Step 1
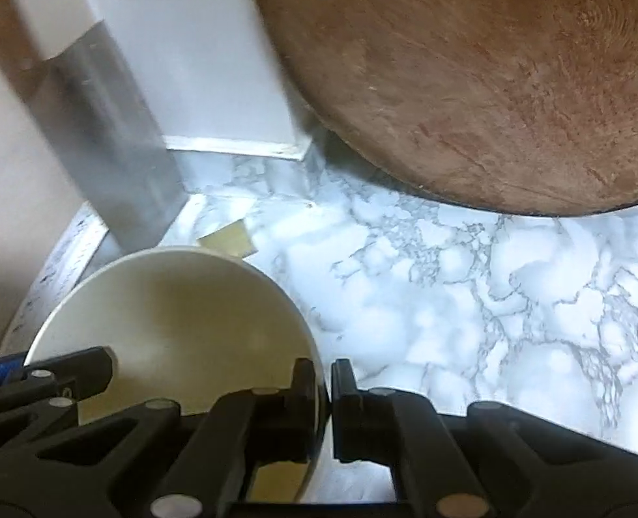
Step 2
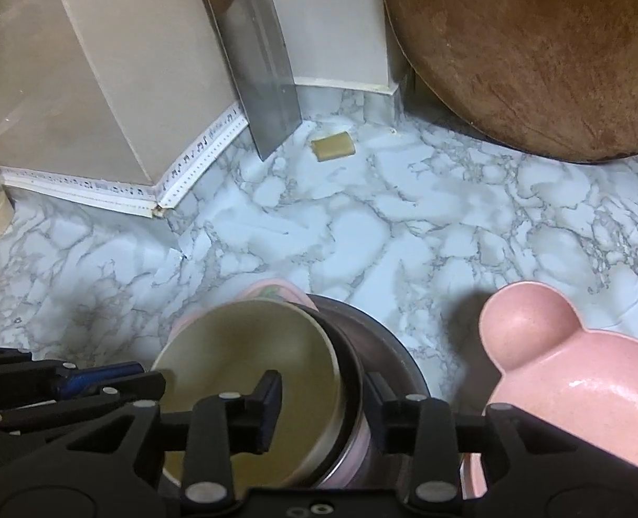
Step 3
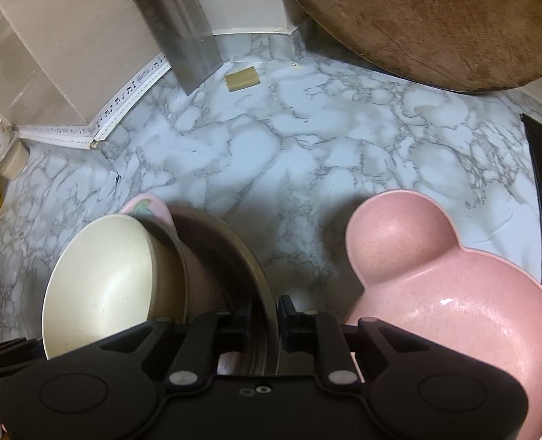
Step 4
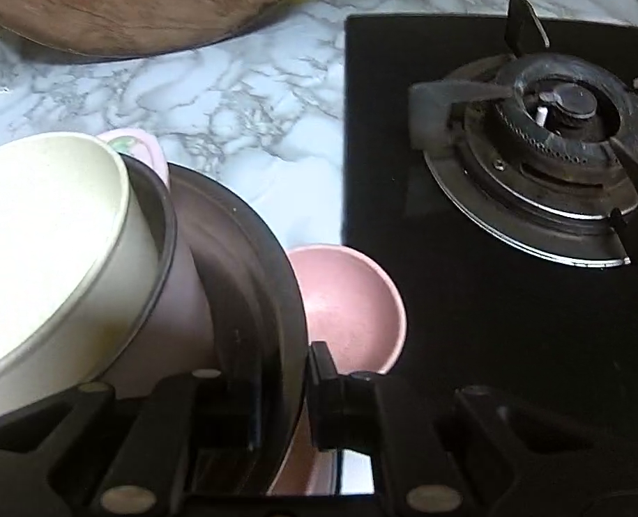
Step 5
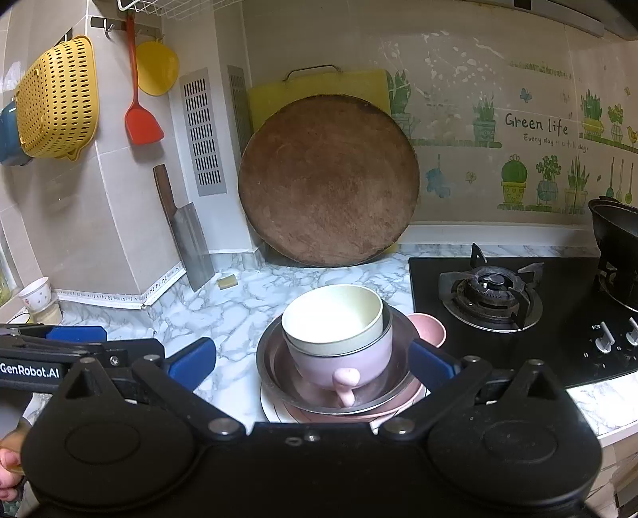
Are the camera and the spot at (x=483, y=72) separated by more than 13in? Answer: yes
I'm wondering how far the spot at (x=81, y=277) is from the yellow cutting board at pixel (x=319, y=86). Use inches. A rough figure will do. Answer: approx. 27in
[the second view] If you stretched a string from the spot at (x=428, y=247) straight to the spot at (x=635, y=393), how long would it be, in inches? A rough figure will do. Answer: approx. 8in
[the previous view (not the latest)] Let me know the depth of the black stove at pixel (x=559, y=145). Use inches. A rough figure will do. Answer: approx. 11in
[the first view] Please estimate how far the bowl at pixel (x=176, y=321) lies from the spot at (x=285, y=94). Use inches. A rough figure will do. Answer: approx. 9in
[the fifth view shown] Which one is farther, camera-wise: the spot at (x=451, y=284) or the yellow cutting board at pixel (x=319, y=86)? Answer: the yellow cutting board at pixel (x=319, y=86)
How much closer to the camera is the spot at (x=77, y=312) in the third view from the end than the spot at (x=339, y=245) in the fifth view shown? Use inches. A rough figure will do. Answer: 20in
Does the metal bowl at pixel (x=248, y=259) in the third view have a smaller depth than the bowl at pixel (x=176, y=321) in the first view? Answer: yes
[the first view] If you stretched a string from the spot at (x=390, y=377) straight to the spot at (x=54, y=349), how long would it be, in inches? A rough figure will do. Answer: approx. 9in
